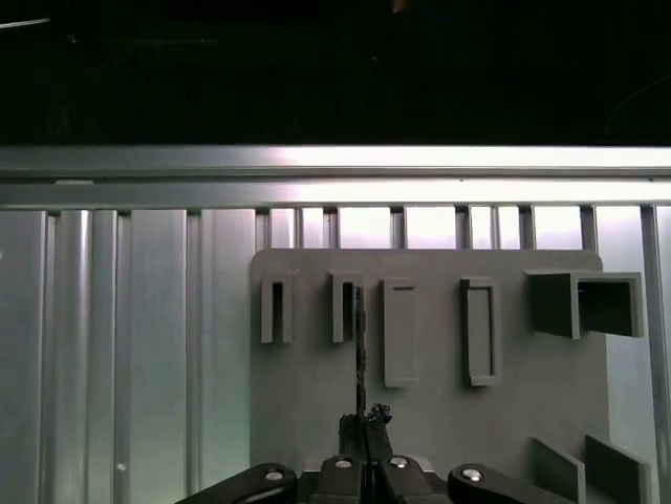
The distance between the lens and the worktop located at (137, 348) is 0.233 meters.
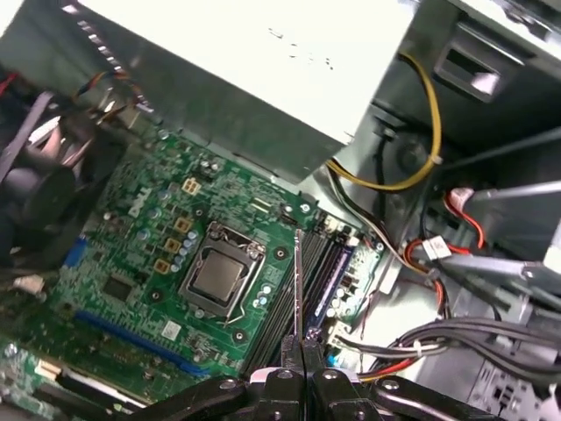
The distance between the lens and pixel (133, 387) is 0.213 meters.
